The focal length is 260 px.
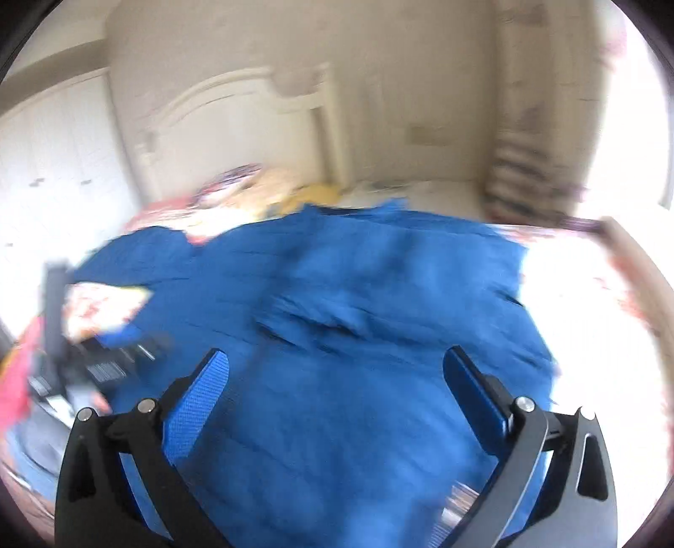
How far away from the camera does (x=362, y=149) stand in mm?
1027

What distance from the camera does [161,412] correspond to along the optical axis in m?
0.060

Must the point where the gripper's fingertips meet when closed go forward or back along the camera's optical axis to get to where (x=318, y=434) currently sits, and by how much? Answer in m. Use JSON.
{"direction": "forward", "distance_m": 0.032}

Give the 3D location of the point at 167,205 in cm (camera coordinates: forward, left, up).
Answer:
(137.8, 108.4, 46.7)

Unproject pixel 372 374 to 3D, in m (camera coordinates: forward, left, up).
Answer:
(0.193, -0.029, -0.076)

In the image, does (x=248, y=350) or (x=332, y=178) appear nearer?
(x=248, y=350)

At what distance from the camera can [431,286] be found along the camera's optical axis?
21.5 centimetres

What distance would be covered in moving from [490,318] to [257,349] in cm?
21.7

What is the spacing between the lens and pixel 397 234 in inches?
10.64

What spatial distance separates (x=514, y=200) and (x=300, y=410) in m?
0.805

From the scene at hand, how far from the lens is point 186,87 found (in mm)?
1037

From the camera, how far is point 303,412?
0.579 ft

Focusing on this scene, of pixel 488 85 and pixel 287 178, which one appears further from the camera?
pixel 287 178

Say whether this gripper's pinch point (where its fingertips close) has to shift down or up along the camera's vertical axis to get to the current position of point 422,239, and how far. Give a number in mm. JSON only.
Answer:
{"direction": "up", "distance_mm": 76}

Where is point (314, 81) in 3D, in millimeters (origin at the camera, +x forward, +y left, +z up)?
(888, 92, 844)

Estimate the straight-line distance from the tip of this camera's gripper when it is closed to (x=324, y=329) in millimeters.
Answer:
99

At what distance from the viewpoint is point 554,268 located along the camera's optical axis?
269 millimetres

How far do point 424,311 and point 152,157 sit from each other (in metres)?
2.048

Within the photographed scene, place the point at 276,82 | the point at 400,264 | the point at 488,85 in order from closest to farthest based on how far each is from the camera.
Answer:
the point at 400,264 < the point at 488,85 < the point at 276,82

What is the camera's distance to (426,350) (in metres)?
0.199

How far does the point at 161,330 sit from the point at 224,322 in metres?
0.102

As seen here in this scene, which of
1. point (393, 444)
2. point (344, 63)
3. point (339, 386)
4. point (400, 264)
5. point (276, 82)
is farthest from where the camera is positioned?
point (276, 82)

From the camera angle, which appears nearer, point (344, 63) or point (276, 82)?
point (344, 63)

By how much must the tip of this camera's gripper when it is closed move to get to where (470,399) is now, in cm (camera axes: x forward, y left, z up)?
(-5.1, -4.8, -0.8)

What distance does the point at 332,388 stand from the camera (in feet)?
0.624

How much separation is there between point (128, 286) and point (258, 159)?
104.0 centimetres

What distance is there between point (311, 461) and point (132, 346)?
6.78 inches
